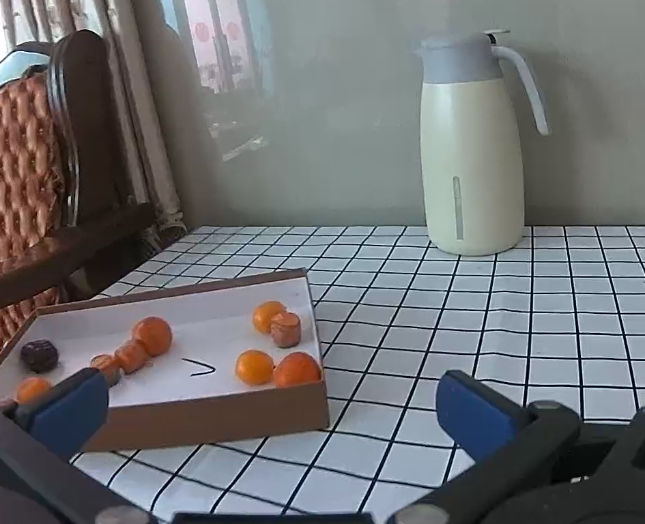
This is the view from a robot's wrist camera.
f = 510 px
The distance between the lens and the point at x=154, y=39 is 82.3 centimetres.
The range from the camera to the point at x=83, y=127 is 77.6 centimetres.
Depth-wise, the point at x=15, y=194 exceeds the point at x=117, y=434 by 43.9 centimetres.
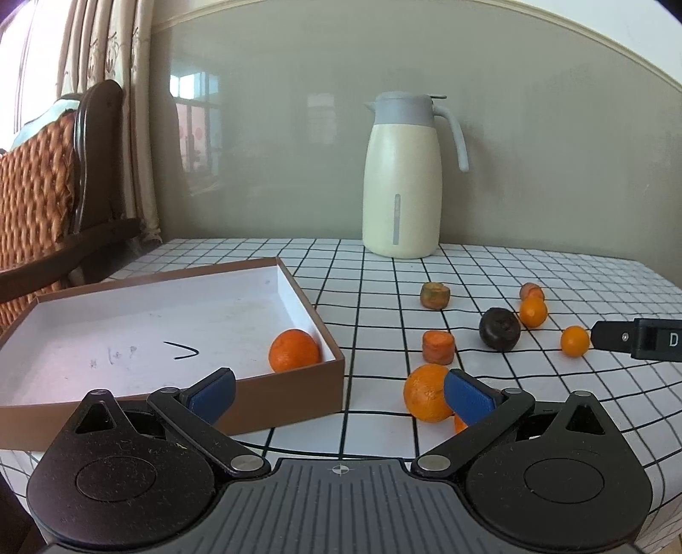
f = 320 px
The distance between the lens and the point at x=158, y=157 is 59.8 centimetres.
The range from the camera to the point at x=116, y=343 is 26.7 centimetres.
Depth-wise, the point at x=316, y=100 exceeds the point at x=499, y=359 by 27.2 centimetres.
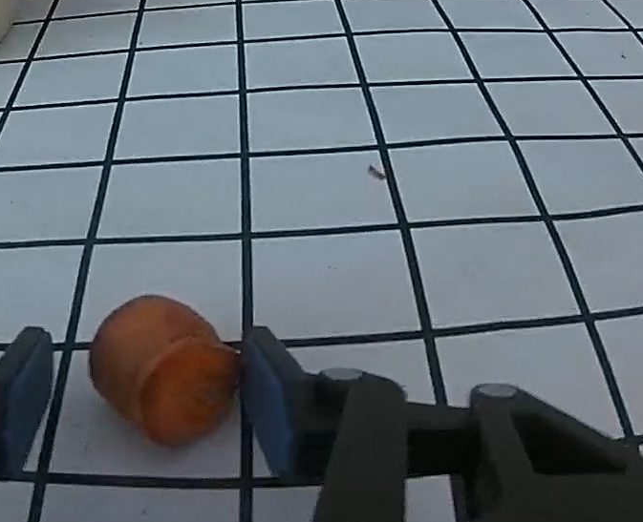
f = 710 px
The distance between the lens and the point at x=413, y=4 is 31.9 centimetres.
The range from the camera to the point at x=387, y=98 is 26.2 centimetres.
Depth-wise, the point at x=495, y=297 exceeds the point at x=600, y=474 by 12.0 centimetres.
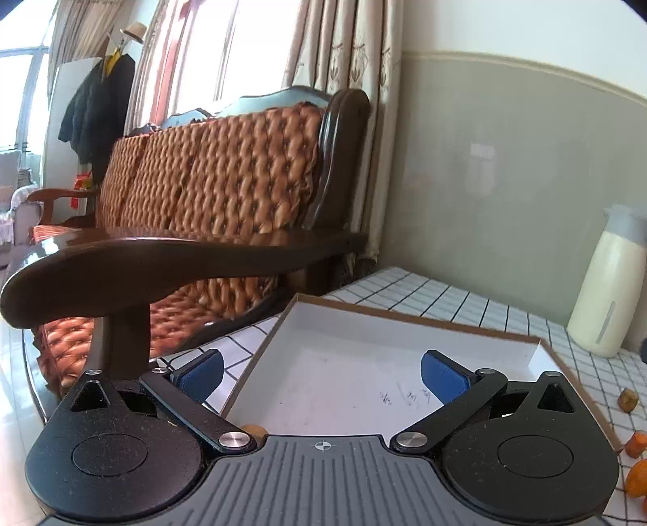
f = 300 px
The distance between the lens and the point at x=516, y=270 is 56.0 centimetres.
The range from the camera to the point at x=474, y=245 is 60.9 centimetres.
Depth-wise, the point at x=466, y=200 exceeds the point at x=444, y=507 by 56.2 centimetres.
